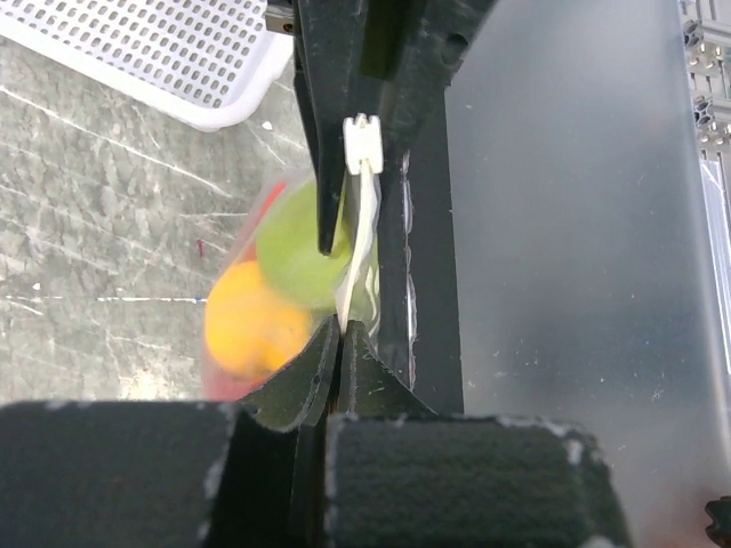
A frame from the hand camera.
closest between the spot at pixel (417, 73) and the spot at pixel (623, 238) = spot at pixel (417, 73)
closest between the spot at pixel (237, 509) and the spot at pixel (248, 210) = spot at pixel (237, 509)
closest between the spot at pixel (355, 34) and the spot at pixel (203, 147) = spot at pixel (355, 34)
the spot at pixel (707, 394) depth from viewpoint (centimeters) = 54
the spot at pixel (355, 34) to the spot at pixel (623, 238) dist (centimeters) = 53
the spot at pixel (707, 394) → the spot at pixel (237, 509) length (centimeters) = 68
